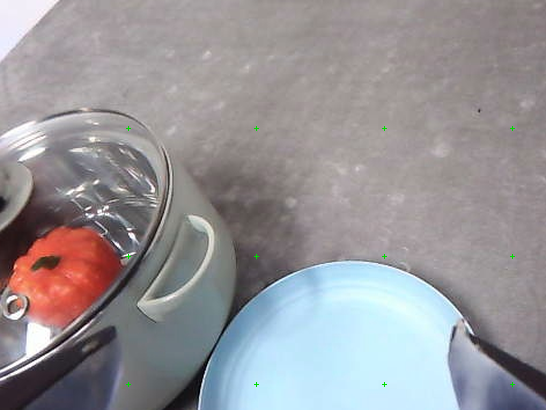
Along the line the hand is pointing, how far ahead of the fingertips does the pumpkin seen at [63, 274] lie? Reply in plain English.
Along the tool axis, the pumpkin seen at [63, 274] sits beyond the tool tip by 9.0 inches.
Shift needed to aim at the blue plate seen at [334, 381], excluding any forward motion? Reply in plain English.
The alignment correction needed for the blue plate seen at [334, 381] in the gripper's frame is 1.4 inches right and 6.4 inches down.
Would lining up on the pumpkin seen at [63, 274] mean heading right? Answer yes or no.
no
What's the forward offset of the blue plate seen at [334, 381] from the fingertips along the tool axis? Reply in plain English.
Along the gripper's pointing direction, the blue plate seen at [334, 381] lies ahead of the fingertips by 7.9 inches.
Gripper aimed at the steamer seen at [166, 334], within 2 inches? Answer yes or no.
no
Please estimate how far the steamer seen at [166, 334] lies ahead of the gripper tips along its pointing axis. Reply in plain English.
The along-axis distance from the fingertips to the steamer seen at [166, 334] works out to 7.3 inches.
